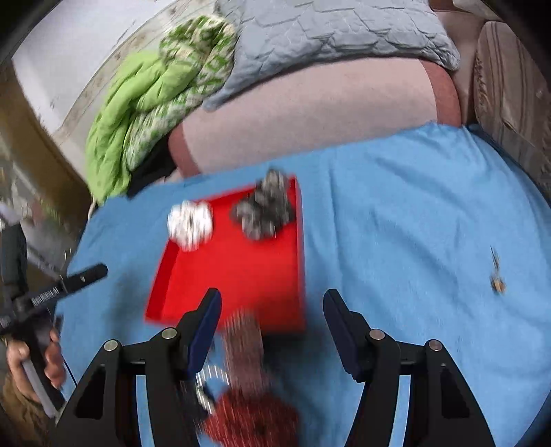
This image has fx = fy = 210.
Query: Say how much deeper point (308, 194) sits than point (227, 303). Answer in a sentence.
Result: Depth difference is 3.0 inches.
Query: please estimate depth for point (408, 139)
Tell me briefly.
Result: Estimated at 13.4 inches.
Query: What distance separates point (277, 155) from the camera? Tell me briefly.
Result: 18.6 inches or so.
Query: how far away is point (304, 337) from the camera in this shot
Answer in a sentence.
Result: It's about 8.3 inches away.
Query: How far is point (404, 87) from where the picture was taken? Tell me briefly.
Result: Depth: 11.8 inches.
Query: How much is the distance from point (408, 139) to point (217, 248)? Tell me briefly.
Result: Estimated: 17.2 inches.
